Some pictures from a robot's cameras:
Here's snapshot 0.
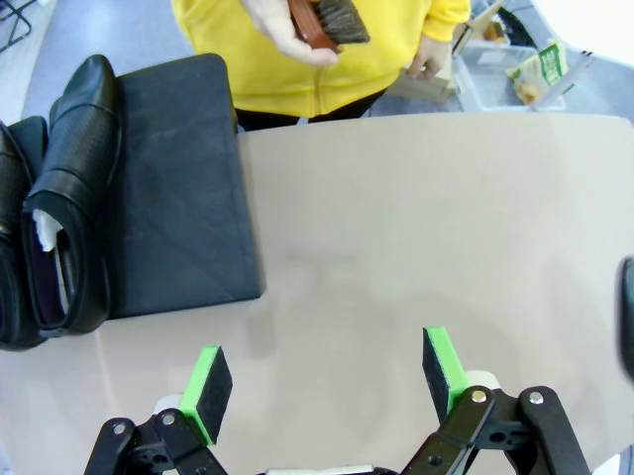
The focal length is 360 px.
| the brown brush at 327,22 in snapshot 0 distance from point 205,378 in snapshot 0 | 0.275 meters |
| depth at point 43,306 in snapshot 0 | 0.252 meters |
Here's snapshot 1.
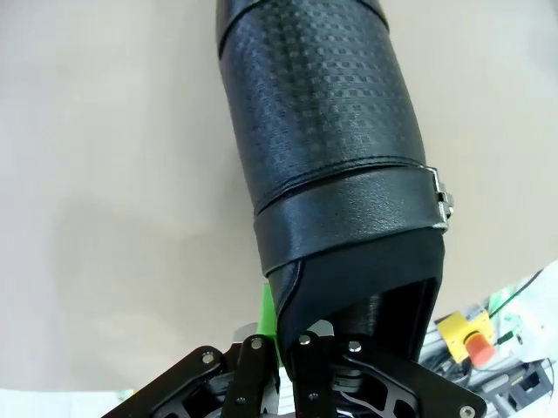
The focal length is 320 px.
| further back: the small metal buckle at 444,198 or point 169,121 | Point 169,121 |
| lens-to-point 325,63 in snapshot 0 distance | 0.283 meters |
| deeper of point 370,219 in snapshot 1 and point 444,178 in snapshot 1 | Point 444,178 in snapshot 1 |
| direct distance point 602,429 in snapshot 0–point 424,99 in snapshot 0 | 1.412 meters |
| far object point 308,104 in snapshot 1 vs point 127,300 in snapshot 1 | Point 127,300 in snapshot 1 |
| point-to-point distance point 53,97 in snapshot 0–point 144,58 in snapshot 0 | 0.544 meters |
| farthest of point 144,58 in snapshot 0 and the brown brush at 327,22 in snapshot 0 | Point 144,58 in snapshot 0 |
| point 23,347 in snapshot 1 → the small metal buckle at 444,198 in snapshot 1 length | 0.388 meters |
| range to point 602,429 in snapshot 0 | 0.385 meters |
